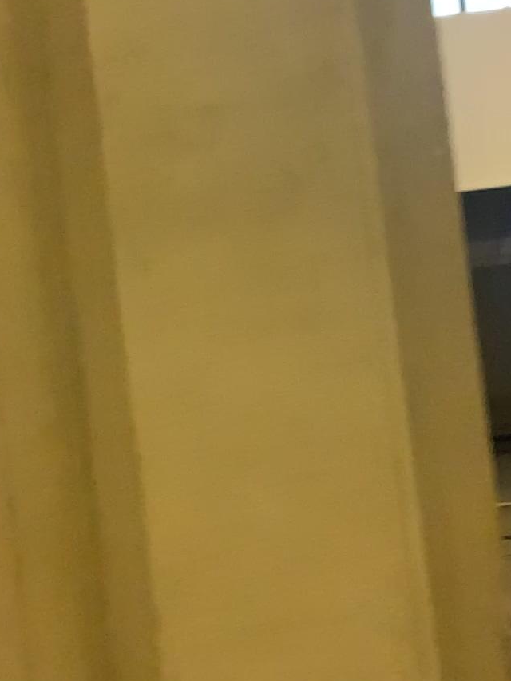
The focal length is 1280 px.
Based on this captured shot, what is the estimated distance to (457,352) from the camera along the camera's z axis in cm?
291

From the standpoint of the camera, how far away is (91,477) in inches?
105

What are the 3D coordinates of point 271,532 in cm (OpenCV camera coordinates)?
(3, 39, 263)

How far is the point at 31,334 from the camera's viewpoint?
2669mm

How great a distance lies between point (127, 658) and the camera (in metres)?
2.63

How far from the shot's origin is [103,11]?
100 inches

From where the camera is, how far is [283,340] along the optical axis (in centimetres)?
263

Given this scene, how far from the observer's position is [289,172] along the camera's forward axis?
103 inches

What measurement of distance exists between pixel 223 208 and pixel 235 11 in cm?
41

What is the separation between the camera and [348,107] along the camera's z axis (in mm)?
2669

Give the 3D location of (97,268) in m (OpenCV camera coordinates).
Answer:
(-0.32, -0.15, 2.60)

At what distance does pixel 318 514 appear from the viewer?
2.65 metres

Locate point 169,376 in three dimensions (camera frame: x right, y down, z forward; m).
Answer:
(-0.17, 0.07, 2.58)
